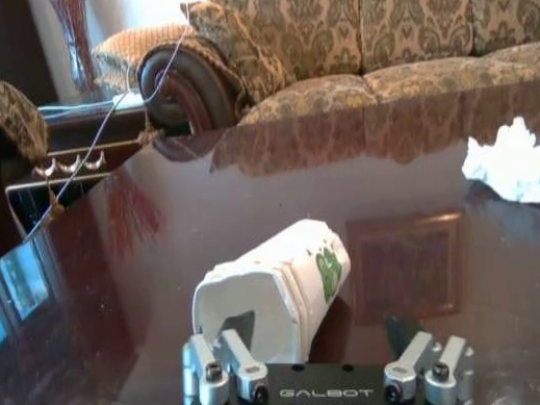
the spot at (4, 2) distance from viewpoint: 6.5 feet.
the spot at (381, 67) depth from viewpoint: 5.2 feet.
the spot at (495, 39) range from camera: 4.9 feet.
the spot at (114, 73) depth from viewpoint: 5.5 feet.
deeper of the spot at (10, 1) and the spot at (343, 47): The spot at (10, 1).
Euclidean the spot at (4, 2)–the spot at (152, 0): 2.5 feet.
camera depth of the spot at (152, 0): 6.7 feet.
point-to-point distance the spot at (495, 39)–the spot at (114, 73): 5.9 feet.
